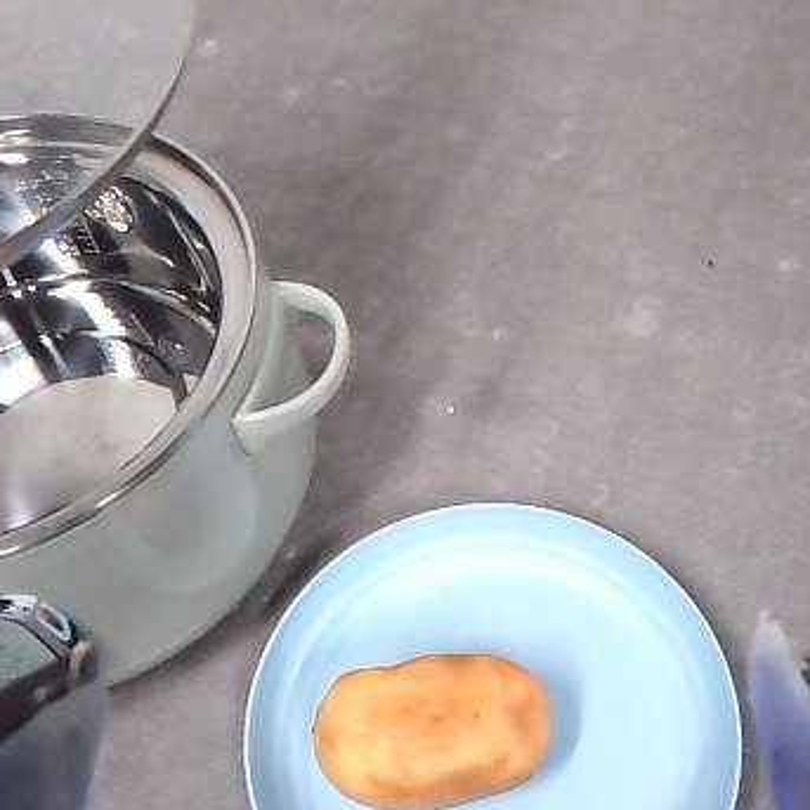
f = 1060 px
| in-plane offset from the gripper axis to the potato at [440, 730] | Right 3 millimetres / down 163 millimetres. |
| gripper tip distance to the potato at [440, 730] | 274 millimetres. |
